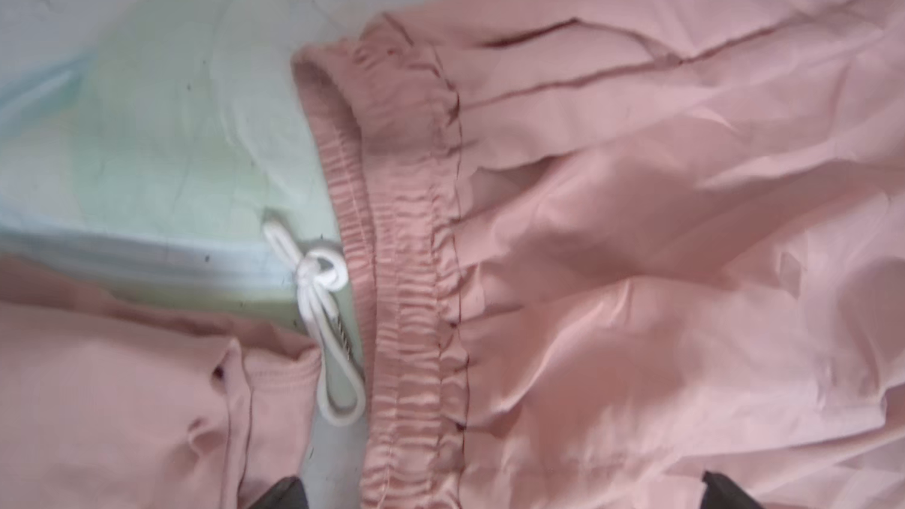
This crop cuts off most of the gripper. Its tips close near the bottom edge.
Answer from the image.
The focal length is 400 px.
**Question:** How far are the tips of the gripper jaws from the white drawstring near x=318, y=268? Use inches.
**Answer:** approx 5.5 inches

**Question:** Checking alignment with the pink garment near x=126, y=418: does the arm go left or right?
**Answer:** Should be left.

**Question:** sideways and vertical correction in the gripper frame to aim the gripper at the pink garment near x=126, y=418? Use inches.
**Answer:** Move 5.3 inches left and 0.8 inches down.

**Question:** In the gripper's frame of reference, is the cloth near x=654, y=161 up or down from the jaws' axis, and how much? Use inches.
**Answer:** Shift 1.5 inches up.

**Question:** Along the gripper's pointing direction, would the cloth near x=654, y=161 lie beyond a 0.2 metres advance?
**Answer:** No.

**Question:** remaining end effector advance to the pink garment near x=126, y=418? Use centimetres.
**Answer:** About 4.8 centimetres.

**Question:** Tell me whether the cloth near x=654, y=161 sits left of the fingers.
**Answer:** No.

